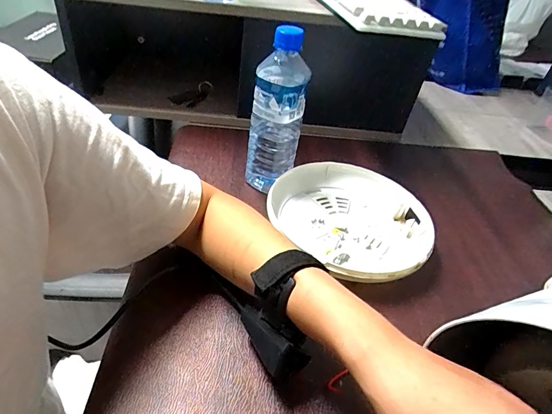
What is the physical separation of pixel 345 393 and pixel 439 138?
0.57 m

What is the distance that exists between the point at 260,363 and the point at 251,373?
1.2 cm

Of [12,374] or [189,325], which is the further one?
[189,325]

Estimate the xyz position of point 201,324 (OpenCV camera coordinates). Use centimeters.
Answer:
(-7.6, 11.8, 35.2)

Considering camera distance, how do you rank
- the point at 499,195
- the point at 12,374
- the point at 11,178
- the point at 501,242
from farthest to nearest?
1. the point at 499,195
2. the point at 501,242
3. the point at 12,374
4. the point at 11,178

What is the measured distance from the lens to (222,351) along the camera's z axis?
1.104 ft

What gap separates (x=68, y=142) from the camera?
0.24 meters

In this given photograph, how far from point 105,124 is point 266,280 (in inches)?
7.08

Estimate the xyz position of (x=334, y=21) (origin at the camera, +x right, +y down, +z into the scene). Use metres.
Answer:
(0.087, -0.280, 0.548)

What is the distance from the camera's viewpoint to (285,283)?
0.934ft

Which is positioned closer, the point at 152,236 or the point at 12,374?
the point at 12,374

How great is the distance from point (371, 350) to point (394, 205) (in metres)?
0.32

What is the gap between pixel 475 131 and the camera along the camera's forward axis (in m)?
0.79

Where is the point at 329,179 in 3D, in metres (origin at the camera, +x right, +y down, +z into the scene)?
(0.078, -0.041, 0.544)

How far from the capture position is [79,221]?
28.5cm

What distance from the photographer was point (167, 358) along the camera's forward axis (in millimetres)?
321

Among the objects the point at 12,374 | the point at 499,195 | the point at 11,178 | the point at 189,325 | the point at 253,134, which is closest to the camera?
the point at 11,178

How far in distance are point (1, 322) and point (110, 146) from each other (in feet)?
0.47

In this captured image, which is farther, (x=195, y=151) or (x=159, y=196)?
(x=195, y=151)

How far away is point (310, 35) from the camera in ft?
2.00

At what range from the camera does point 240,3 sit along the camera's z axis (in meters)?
0.54

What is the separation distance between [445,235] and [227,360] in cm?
36.3

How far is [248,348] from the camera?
342 mm
